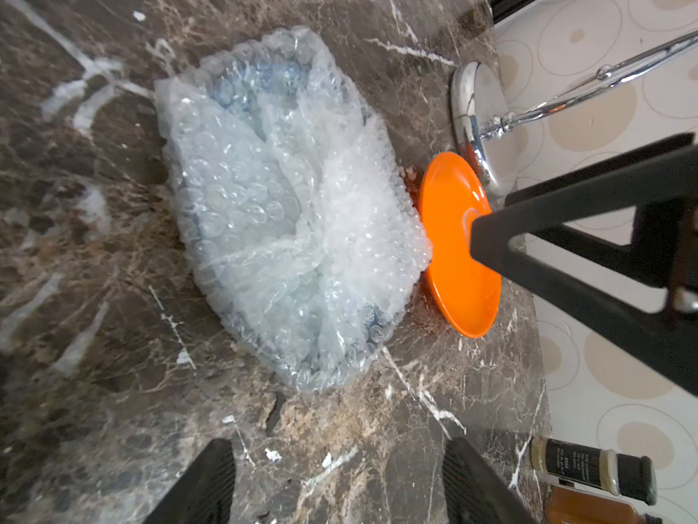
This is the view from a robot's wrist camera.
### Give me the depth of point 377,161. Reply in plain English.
Relative to the camera, point 377,161 sits at a depth of 18.6 cm.

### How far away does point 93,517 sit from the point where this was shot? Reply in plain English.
Point 93,517 is at a depth of 10.1 cm.

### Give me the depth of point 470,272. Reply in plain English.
The range from the camera to point 470,272 is 32.9 cm.

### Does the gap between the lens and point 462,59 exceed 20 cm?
Yes

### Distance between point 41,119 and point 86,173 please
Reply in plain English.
Point 86,173 lies at a distance from point 41,119 of about 1.9 cm.

